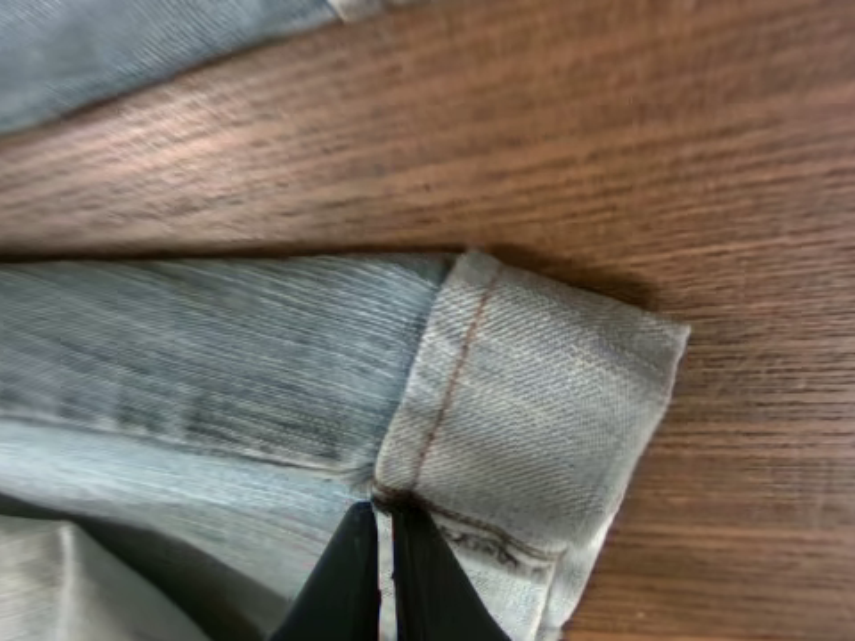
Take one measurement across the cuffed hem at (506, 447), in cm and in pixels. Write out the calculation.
Real size ≈ 3.8 cm
Edge pixels: (399, 407), (623, 491)
Size in pixels = √((623 - 399)² + (491 - 407)²) = 239 px
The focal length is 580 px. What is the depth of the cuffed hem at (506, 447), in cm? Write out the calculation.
Depth = focal length × real size / size in pixels = 580 × 3.8 / 239 = 9.2 cm
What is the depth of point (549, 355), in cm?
8.7
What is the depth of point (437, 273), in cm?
9.2
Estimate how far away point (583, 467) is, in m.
0.092
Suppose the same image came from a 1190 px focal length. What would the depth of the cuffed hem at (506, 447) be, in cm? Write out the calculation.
Depth = focal length × real size / size in pixels = 1190 × 3.8 / 239 = 18.9 cm
